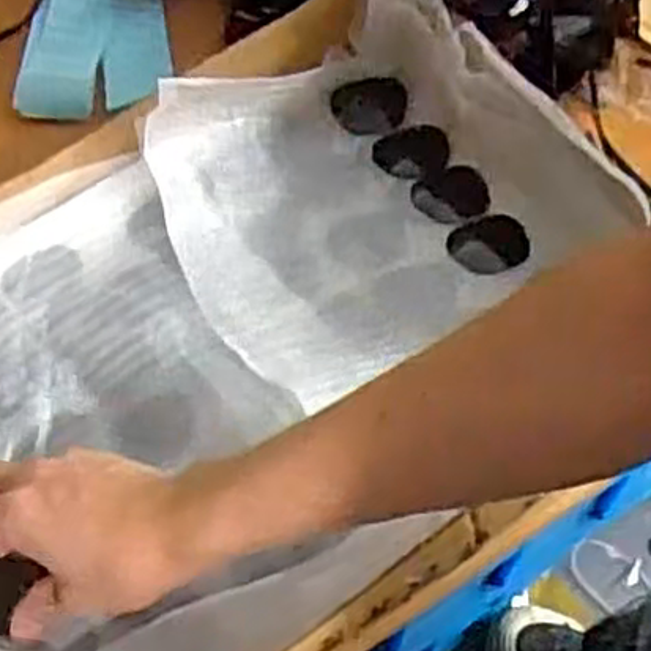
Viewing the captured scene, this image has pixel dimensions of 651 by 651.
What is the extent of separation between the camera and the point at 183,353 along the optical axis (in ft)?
2.02

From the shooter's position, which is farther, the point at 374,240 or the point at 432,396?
the point at 374,240

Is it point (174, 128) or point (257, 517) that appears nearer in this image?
point (257, 517)

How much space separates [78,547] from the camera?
0.48 metres

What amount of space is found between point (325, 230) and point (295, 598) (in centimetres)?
25.0

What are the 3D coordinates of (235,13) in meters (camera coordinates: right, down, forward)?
(-0.071, -0.246, 0.841)

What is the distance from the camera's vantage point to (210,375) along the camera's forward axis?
607 mm

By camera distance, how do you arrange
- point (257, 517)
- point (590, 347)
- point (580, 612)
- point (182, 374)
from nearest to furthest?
point (590, 347) → point (257, 517) → point (182, 374) → point (580, 612)

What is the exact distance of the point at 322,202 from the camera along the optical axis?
0.68 metres

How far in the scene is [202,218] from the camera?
0.65 meters

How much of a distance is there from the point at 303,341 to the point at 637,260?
0.26 metres

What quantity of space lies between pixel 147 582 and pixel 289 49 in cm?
37.9

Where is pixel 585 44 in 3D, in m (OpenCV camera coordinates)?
(0.183, -0.198, 0.777)

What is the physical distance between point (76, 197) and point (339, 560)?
0.29 metres

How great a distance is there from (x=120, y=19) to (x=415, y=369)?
469 millimetres

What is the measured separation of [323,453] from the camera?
44.9 cm

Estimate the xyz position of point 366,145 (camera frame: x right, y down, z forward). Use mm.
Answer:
(27, -119, 714)

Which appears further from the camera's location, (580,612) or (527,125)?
(580,612)

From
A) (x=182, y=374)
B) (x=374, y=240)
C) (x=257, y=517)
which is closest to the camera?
(x=257, y=517)

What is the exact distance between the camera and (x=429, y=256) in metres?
0.67

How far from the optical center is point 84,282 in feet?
2.11

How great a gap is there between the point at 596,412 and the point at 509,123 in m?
0.29

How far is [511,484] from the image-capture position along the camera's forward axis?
433 millimetres
